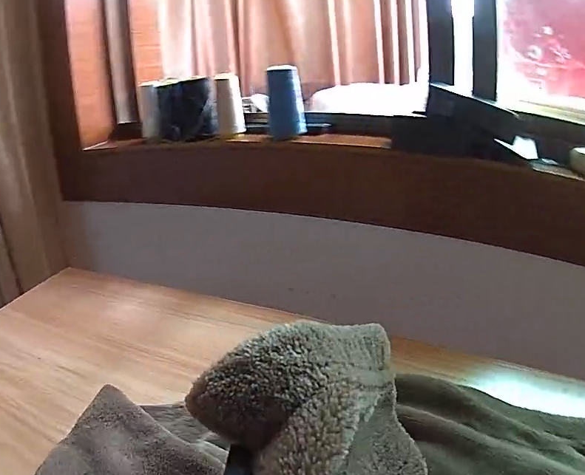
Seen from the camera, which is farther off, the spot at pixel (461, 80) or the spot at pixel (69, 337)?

spot at pixel (461, 80)

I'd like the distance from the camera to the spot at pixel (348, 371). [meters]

0.107

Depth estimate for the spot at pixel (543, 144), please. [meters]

0.554

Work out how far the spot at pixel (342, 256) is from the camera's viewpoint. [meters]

0.642

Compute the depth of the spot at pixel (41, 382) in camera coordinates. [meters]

0.403

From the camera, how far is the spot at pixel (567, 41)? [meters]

0.577

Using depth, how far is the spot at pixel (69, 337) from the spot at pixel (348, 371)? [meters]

0.473

